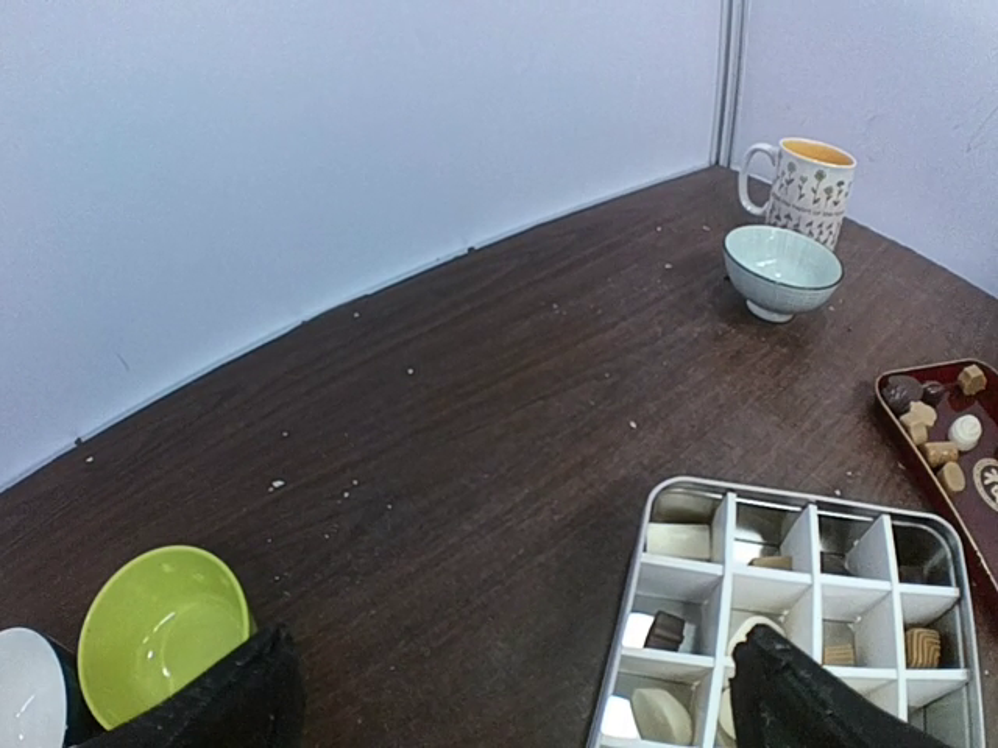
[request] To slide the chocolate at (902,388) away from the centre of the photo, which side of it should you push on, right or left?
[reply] left
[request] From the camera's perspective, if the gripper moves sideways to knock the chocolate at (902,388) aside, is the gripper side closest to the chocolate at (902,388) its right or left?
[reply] right
